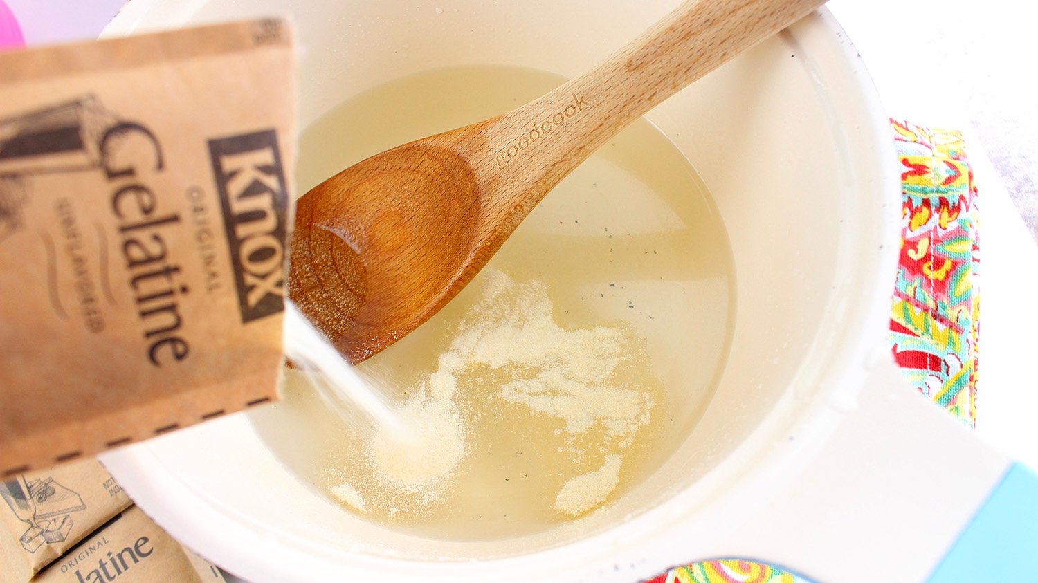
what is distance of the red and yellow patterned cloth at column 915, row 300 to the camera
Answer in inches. ~10.1 in
